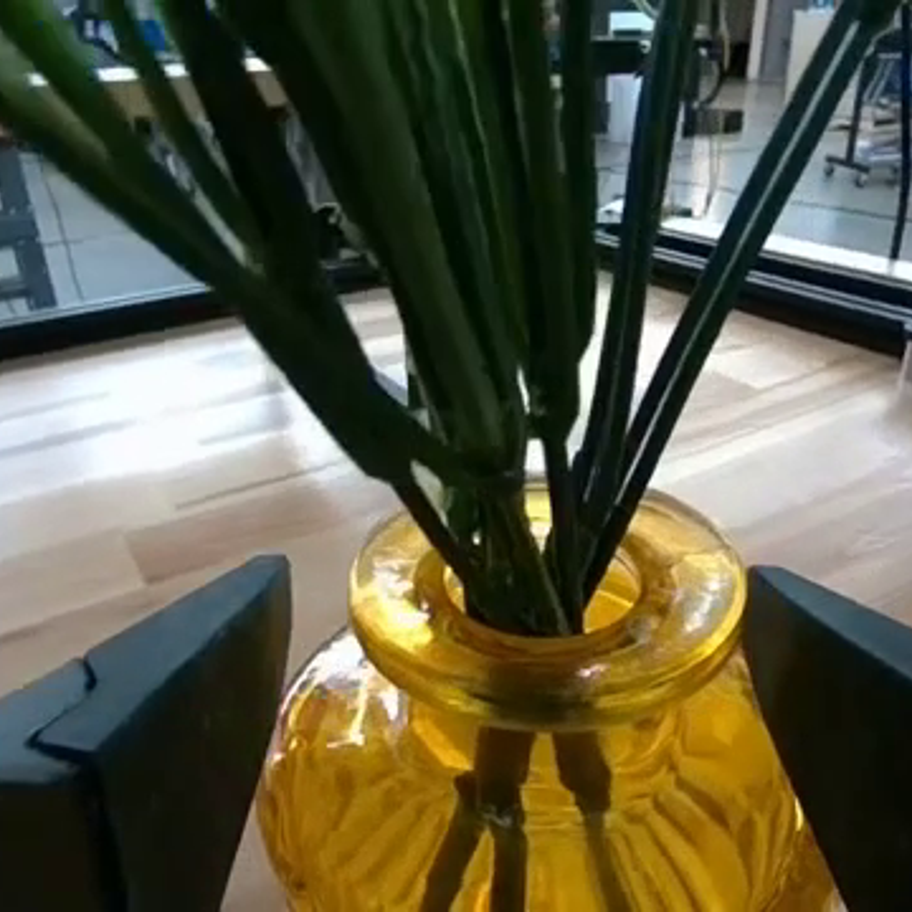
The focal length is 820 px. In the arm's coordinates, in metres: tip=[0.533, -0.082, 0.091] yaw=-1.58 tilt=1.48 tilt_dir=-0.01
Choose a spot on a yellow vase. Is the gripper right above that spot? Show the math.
Yellow vase: pixel (619, 811)
Where the gripper would land: below the image
Offset right in the image ≈ 0.009 m
Offset up in the image ≈ -0.022 m (measured in the arm's xy plane; from this camera angle, the point appears above the landing spot)
Image right, in the arm's axes = (cos(yaw), sin(yaw)) = (cos(-1.58), sin(-1.58)) = (-0.009, -1.000)
Image up, in the arm's axes = (-sin(yaw), cos(yaw)) = (1.000, -0.009)
Move = offset right · image right + offset up · image up = 0.009 · (-0.009, -1.000) + (-0.022) · (1.000, -0.009) = (-0.022, -0.009) m
Goal = tip + move = (0.533, -0.082) + (-0.022, -0.009) = (0.511, -0.091) m
Distance to move = √((-0.022)² + (-0.009)²) = 0.024 m
Lined up (within 0.02 m)? 0.024 ≥ 0.02, so no
